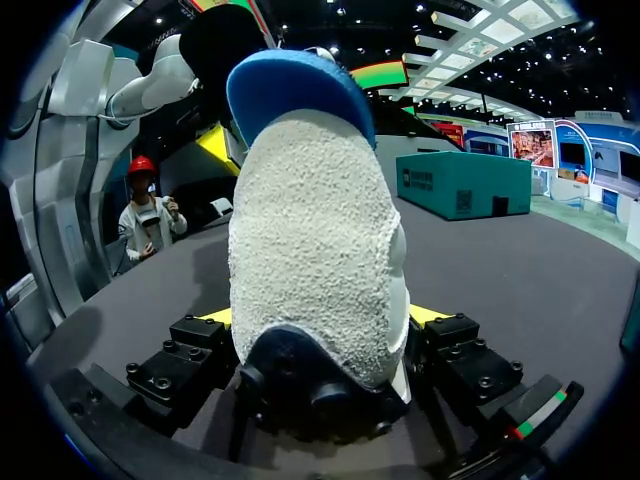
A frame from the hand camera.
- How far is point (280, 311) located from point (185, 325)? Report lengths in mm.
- Around 51 mm, point to point.
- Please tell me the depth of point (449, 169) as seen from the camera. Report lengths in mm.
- Maybe 354 mm.
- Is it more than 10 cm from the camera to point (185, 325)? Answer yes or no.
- no
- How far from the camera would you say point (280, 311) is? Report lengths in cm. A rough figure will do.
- Around 5 cm.
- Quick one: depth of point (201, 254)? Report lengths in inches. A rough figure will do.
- Somewhere near 13 in.
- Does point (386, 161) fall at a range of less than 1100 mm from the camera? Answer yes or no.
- no
